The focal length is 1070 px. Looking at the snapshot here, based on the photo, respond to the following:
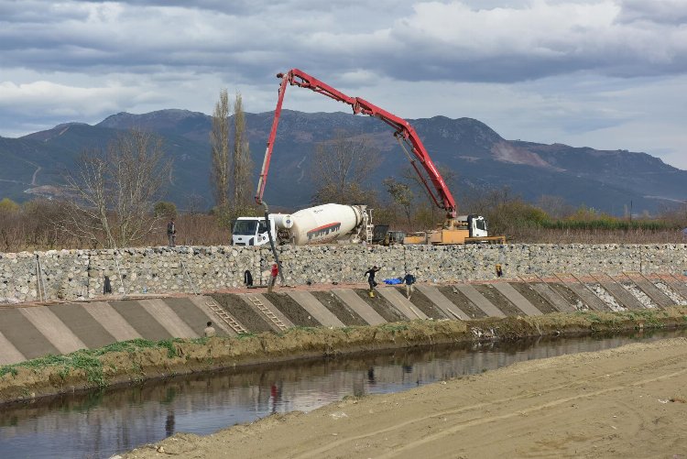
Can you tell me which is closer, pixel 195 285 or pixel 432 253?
pixel 195 285

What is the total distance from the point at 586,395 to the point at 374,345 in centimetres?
1585

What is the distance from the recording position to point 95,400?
34.9m

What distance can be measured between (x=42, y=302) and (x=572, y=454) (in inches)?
986

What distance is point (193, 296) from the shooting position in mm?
48406

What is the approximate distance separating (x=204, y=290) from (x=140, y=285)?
3.63 metres

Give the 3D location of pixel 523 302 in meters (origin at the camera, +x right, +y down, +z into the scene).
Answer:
(10.39, 4.23, 61.53)

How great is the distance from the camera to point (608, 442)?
26.9 meters

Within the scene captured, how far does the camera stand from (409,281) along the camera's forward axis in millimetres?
55781

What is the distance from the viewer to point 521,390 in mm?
34500

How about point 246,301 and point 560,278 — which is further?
point 560,278

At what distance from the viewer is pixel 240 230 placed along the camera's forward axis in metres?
61.2

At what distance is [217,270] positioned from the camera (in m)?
52.6

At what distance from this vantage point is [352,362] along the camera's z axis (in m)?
44.5

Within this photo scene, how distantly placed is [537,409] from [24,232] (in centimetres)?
4348

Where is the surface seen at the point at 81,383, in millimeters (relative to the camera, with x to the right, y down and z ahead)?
(-8931, 5237, 36281)

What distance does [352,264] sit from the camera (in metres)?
59.5

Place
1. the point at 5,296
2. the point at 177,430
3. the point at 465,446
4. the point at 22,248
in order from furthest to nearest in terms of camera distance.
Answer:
the point at 22,248 → the point at 5,296 → the point at 177,430 → the point at 465,446

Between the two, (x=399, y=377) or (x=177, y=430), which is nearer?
(x=177, y=430)

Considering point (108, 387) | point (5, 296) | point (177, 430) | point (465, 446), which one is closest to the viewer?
point (465, 446)

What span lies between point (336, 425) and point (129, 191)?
111ft

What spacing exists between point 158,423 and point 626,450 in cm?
1367

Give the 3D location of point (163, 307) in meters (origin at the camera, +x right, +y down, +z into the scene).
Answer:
(-7.73, 3.34, 45.78)
